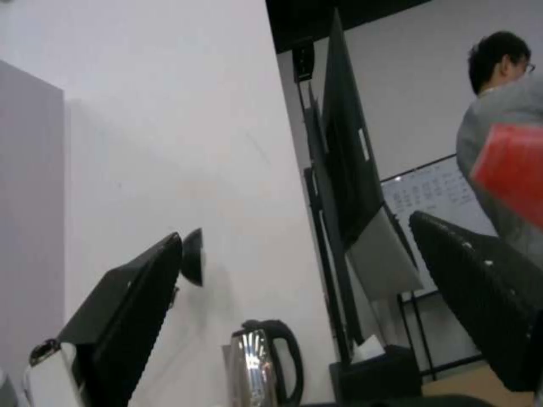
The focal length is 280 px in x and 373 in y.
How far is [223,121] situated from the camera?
1.00 meters

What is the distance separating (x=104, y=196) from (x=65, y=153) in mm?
237

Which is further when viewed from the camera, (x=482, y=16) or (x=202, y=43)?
(x=482, y=16)

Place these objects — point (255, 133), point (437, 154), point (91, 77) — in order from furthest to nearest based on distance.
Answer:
point (437, 154) > point (91, 77) > point (255, 133)

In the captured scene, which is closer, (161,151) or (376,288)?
(161,151)

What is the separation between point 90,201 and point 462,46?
413.7cm

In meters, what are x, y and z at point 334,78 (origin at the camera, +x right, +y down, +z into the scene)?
(0.238, -0.355, 1.019)

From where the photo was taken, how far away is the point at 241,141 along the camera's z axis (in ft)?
3.21

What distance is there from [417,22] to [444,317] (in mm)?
2761

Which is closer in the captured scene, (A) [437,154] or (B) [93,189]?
(B) [93,189]

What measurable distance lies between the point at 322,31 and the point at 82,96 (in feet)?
11.02

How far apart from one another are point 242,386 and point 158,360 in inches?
13.03

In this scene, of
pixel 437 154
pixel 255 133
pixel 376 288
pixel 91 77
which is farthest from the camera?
pixel 437 154

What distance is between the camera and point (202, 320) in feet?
2.86

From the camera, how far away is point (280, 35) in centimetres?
380.0

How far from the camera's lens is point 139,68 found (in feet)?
3.60

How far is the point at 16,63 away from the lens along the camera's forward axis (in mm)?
1182

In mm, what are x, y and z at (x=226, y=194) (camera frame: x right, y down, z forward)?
(-152, -28, 948)

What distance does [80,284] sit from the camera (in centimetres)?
95.8

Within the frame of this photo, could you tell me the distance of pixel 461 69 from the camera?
330.9 cm

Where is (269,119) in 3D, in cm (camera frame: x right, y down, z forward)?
(-0.4, -23.0, 97.9)

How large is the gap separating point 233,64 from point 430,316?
9.441 ft

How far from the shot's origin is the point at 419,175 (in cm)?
279.3
